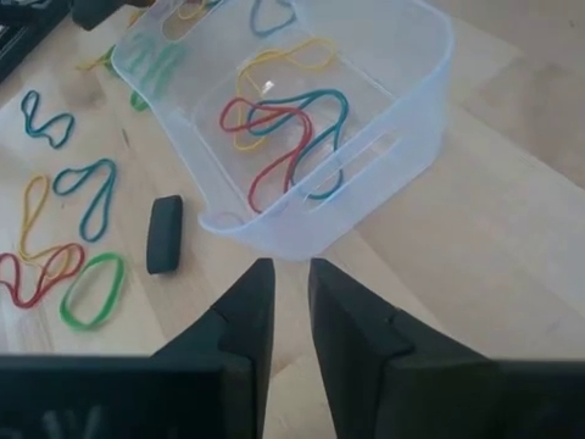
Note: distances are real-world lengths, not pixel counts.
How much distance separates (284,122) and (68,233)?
0.216 m

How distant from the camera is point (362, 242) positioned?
0.764 feet

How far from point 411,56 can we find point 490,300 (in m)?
0.162

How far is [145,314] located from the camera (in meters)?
0.271

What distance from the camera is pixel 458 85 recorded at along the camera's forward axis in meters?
0.247

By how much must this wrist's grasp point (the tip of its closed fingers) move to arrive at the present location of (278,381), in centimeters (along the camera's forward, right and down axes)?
(11.0, -0.8, 7.1)

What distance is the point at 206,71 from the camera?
0.344 metres

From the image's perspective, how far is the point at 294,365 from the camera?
22.1 centimetres

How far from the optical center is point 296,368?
21.9 cm

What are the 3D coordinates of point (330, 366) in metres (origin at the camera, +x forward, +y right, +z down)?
(0.093, 0.009, 0.034)

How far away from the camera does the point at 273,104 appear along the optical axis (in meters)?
0.297

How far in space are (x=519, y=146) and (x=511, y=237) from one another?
51 mm

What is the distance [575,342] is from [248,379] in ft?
0.598

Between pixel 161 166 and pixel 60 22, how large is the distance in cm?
35.4

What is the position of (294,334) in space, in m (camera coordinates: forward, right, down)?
(0.227, 0.000, 0.066)

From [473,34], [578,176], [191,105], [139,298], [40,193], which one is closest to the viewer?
[578,176]

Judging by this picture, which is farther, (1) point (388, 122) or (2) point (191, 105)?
(2) point (191, 105)

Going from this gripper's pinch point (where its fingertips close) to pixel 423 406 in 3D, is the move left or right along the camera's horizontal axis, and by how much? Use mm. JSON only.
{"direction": "right", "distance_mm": 18}

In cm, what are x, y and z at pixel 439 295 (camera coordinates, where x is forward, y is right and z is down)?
(20.8, 7.3, 3.8)

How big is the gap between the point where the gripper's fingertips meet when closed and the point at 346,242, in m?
0.131

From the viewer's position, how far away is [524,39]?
243mm

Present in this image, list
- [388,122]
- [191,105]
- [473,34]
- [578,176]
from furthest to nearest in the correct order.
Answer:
[191,105]
[473,34]
[578,176]
[388,122]

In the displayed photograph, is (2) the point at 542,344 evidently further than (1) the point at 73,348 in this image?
No

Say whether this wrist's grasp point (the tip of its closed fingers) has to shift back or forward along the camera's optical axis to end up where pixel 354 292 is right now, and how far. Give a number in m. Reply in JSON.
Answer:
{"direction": "back", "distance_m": 0.022}

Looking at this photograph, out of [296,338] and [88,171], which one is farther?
[88,171]

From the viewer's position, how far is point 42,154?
1.322 feet

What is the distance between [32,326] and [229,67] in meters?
0.275
